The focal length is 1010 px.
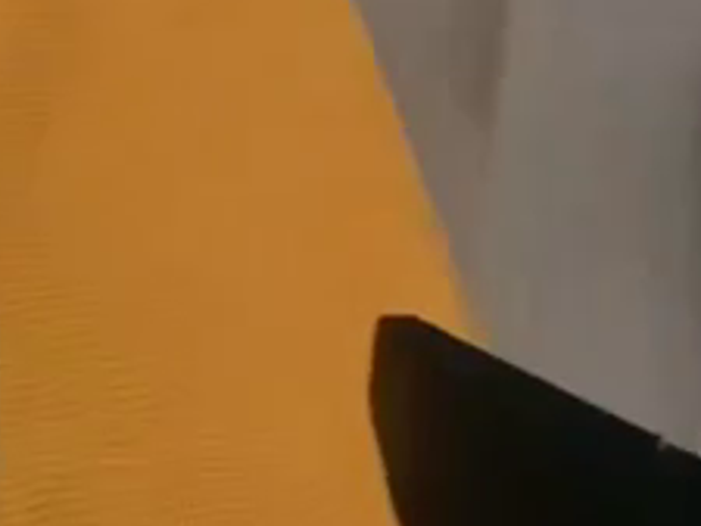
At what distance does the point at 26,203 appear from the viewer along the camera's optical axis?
17.5 cm

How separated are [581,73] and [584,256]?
44 mm

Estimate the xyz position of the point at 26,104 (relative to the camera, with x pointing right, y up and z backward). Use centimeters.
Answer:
(-6.0, 3.0, -18.1)

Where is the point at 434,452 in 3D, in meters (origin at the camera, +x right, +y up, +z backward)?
(0.007, -0.017, -0.096)

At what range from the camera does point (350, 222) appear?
20.3 cm

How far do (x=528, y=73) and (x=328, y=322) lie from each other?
0.079m

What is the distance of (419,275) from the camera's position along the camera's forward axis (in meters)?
0.205

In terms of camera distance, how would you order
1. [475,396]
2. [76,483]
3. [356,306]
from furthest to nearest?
[356,306] → [76,483] → [475,396]

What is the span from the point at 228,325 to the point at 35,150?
4.8cm

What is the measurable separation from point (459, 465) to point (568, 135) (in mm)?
153

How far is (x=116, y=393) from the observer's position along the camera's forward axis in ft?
0.567

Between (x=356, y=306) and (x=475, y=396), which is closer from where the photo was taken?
(x=475, y=396)

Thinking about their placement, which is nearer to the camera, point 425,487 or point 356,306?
point 425,487

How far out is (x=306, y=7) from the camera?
8.42 inches

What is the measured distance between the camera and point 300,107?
20.6cm

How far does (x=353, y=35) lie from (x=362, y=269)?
5.2 cm

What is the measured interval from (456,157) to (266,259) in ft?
0.166

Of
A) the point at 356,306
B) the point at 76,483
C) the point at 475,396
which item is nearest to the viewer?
the point at 475,396

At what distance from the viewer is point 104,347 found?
17.4 centimetres

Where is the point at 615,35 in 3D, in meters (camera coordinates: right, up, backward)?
(0.059, 0.052, -0.248)

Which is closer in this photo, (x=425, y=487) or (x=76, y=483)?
(x=425, y=487)

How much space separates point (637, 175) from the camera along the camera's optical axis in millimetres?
237

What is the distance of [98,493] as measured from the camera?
6.56 inches
